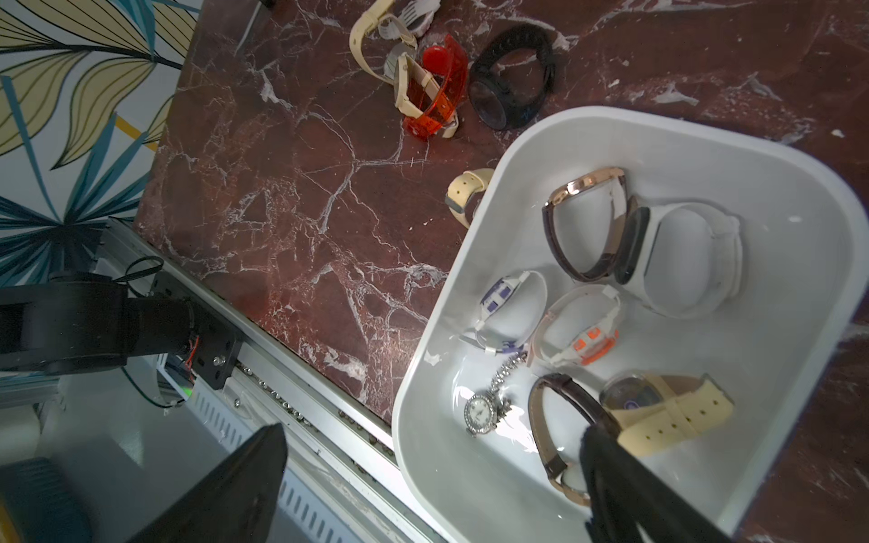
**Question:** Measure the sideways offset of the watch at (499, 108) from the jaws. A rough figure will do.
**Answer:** right: 2 inches

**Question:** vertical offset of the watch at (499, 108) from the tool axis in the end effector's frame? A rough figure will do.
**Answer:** up: 3 inches

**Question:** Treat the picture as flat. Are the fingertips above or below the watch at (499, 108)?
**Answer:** below

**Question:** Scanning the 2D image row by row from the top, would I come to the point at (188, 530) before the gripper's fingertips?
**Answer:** no

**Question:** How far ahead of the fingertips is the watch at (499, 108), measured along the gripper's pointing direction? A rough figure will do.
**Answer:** 8 inches

